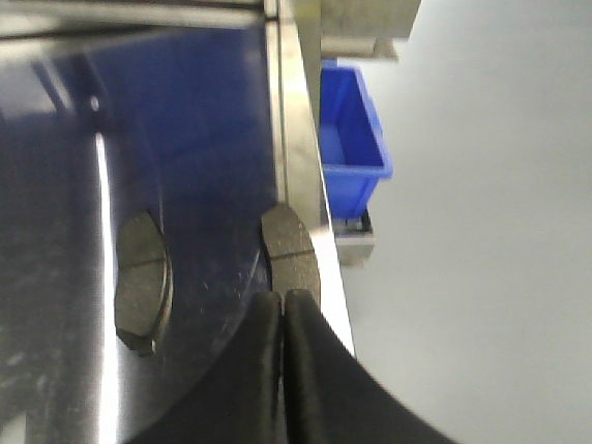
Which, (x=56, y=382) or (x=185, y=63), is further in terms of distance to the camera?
(x=185, y=63)

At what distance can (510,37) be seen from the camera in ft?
6.045

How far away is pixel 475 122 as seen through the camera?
1574mm

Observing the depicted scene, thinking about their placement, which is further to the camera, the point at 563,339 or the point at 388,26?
the point at 563,339

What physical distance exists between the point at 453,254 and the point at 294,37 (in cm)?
89.6

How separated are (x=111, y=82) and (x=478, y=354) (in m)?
0.983

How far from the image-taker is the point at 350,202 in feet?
3.561

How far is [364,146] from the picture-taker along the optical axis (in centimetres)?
113.2

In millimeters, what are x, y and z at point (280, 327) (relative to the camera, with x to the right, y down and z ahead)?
(-3, 21, 105)

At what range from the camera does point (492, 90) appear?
166.4 centimetres

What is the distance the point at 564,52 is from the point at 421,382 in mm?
1315

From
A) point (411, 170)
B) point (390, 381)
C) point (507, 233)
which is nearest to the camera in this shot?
point (390, 381)

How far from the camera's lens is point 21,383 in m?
0.310

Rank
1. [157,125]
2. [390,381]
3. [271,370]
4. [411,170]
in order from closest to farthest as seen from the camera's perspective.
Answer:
1. [271,370]
2. [157,125]
3. [390,381]
4. [411,170]

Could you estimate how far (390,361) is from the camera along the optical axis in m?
1.147

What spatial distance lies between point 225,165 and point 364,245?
2.417ft

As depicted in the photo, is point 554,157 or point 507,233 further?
point 554,157

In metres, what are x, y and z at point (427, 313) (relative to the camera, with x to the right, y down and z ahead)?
(0.303, 0.210, 1.209)

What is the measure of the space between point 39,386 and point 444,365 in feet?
3.235

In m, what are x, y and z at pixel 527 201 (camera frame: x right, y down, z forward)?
(0.616, -0.056, 1.400)

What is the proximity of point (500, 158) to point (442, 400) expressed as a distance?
72.4 cm

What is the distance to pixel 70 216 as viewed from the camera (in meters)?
0.389

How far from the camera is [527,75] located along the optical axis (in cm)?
171.1
